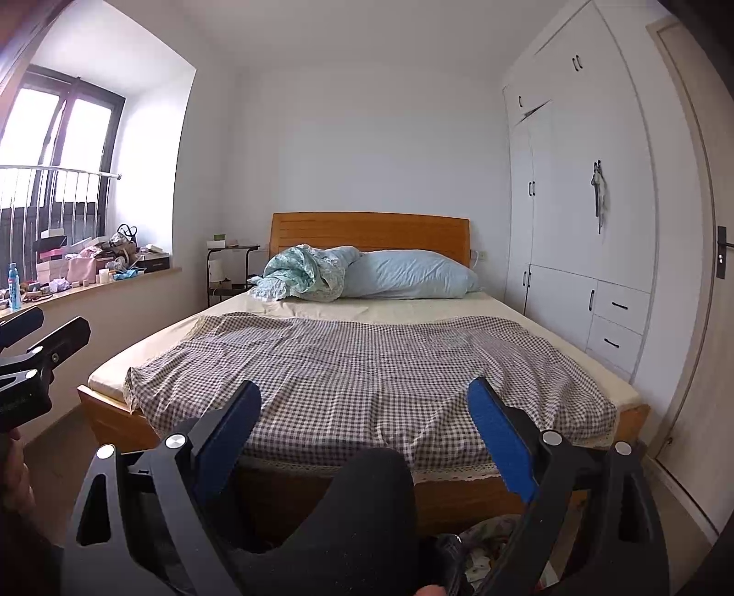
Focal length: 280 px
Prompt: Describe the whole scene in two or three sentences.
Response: A bed with a checked cover and light-coloured bedding stands against a plain wall in a bedroom. A window with a cluttered sill is on the left, and white built-in cupboards and a door are on the right. Dark gripper jaws with blue pads and a person's leg appear in the foreground.

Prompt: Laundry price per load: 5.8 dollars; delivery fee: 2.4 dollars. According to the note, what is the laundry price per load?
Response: 5.8 dollars

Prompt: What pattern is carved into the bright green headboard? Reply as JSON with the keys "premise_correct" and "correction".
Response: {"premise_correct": false, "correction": "The headboard is not bright green; it is brown and looks like plain wood."}

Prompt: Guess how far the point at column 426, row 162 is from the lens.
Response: Somewhere near 2.28 metres.

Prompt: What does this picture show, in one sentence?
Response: It shows a bedroom with a large bed, a window on the left and white cupboards on the right, seen past a pair of gripper jaws.

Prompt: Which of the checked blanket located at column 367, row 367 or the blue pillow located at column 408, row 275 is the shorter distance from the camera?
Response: That would be the checked blanket.

